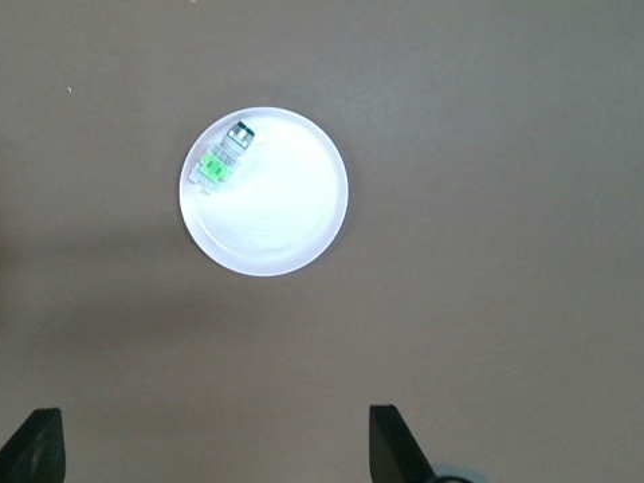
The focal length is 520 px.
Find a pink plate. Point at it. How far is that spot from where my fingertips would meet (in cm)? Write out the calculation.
Where the fingertips would meet: at (217, 416), depth ≈ 16.4 cm
Pink plate: at (281, 213), depth ≈ 58.3 cm
Ahead = object depth − fingertip depth = 58.3 − 16.4 = 41.9 cm
Right of the fingertips ≈ 4.4 cm
Down from the fingertips ≈ -7.5 cm
Total distance = √(ahead² + right² + down²) = √(41.9² + 4.4² + (-7.5)²) = 42.8 cm
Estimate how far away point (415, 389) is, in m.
0.61
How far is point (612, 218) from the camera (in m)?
0.58
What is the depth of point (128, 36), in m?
0.56
